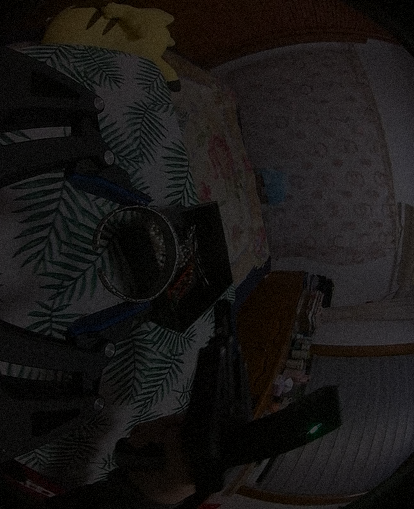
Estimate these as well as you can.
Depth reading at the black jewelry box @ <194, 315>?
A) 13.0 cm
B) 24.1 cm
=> B
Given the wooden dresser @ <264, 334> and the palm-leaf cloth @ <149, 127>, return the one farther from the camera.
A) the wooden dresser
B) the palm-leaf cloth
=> A
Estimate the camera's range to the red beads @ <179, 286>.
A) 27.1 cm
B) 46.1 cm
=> A
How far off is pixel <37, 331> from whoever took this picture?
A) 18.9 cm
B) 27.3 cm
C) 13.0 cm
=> C
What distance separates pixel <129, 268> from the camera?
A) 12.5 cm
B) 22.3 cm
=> B
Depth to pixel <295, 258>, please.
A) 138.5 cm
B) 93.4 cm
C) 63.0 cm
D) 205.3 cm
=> D
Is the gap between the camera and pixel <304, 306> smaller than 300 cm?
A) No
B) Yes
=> B
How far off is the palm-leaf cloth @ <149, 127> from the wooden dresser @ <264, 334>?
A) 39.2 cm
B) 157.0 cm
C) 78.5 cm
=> B
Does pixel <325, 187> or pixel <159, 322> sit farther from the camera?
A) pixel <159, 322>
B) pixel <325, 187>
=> B
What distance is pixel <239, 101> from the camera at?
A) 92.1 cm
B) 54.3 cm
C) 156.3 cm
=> C
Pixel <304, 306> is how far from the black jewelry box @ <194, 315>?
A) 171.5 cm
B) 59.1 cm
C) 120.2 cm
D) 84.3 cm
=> A
